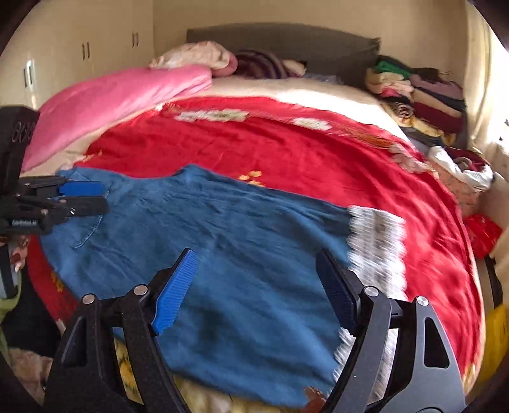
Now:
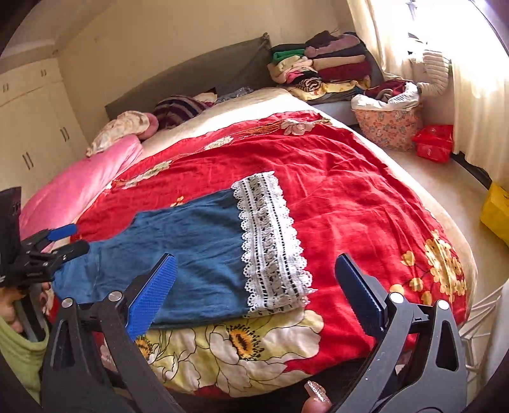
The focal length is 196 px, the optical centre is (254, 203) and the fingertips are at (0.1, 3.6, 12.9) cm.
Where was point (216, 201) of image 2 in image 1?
[320, 215]
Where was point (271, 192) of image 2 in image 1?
[396, 247]
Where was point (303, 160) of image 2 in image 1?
[415, 211]
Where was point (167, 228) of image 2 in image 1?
[234, 218]
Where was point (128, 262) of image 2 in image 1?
[150, 238]
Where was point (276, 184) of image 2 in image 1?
[401, 238]
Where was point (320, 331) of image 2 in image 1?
out of view
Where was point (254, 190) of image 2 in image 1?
[378, 233]
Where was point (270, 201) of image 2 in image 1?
[394, 259]
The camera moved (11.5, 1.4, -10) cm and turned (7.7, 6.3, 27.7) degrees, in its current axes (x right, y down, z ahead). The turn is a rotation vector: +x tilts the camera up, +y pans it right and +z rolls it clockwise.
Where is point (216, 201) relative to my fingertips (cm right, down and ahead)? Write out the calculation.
Same point in image 1: (320, 215)
Lens distortion: small
With the camera's turn undone = (320, 215) rotated by (-7.7, -6.3, -27.7) degrees = (302, 214)
Disparity in x = 302 − 216 = 86 px
Pixels from centre = 302 − 254 = 48 px
Depth = (focal length × move right − pixels from centre × move ahead) ÷ disparity = (196 × 11.5 − 48 × (-10)) ÷ 86 = (2254 − (-480)) ÷ 86 = 2734 ÷ 86 = 31.8 cm
Right of the camera ≈ -6.3 cm
Down from the camera ≈ -0.3 cm
From the fingertips = (right, down, depth) − fingertips = (-6.3, -0.3, 31.8) − (0.1, 3.6, 12.9) = (-6.4, -3.9, 18.9) cm
If I closed now, would that point be between the fingertips? no
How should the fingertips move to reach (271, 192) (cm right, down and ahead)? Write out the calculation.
Same point in image 1: (396, 247)
Lens distortion: too large to triangulate
Estimated depth ≈ 27.9 cm
Right of the camera = (x − centre x) × depth ÷ focal length = (271 − 254) × 27.9 ÷ 196 = 2.4 cm
Down from the camera = (y − centre y) × depth ÷ focal length = (192 − 203) × 27.9 ÷ 196 = -1.6 cm
From the fingertips = (right, down, depth) − fingertips = (2.4, -1.6, 27.9) − (0.1, 3.6, 12.9) = (2.3, -5.2, 15.0) cm
If I closed now, would that point be between the fingertips? no
